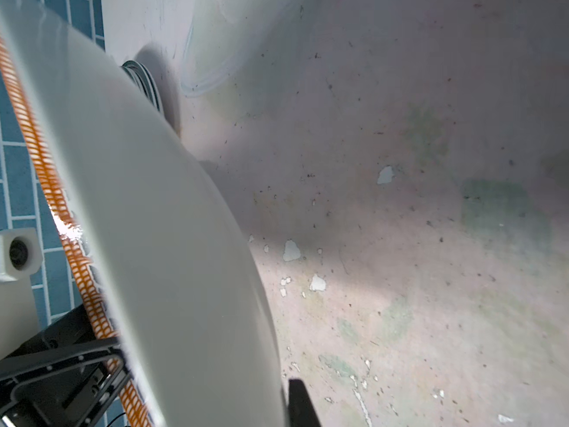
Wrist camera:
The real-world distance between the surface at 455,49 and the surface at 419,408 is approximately 7.7 in.
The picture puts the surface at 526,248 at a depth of 5.8 in.
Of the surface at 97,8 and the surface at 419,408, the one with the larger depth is the surface at 97,8.
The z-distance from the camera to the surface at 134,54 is 18.1 in.
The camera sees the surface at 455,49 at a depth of 6.4 in.
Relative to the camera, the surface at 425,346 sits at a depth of 7.1 in.
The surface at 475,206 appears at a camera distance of 6.3 in.
